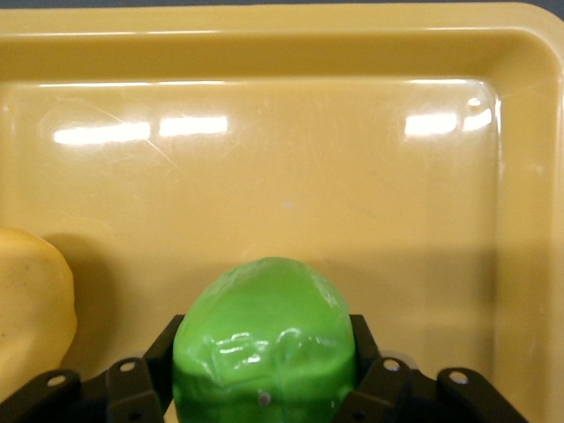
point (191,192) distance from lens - 18.5 cm
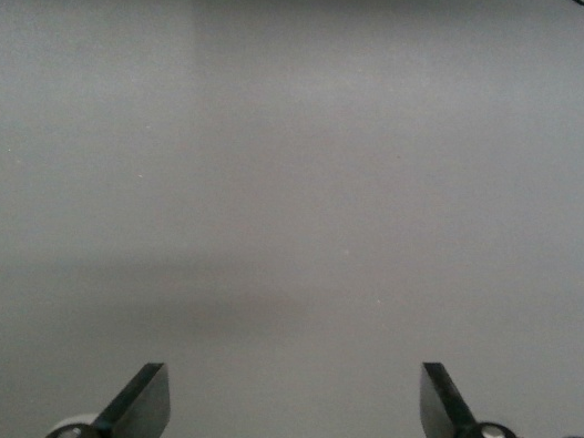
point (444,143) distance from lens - 56.5 cm
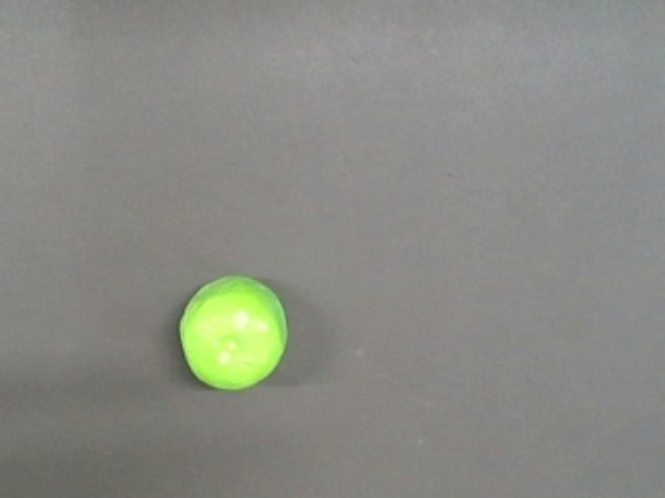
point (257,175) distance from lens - 55.9 cm
